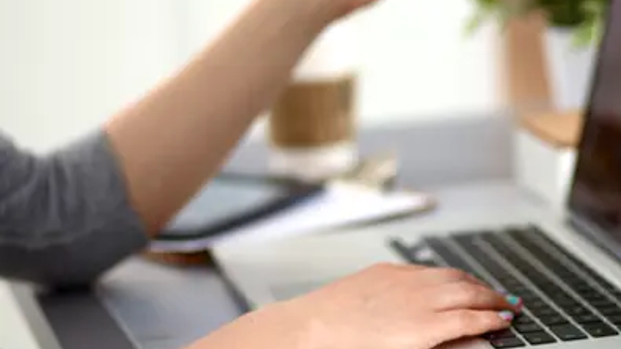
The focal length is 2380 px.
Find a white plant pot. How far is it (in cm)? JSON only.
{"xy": [568, 68], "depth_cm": 196.6}
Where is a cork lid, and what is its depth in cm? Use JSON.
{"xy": [555, 128], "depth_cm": 183.4}
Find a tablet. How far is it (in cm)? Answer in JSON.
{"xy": [235, 205], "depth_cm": 179.7}
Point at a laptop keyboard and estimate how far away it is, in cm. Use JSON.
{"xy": [538, 286], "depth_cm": 156.3}
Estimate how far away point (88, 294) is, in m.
1.662
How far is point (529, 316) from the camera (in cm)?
150.4
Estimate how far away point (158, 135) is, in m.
1.694
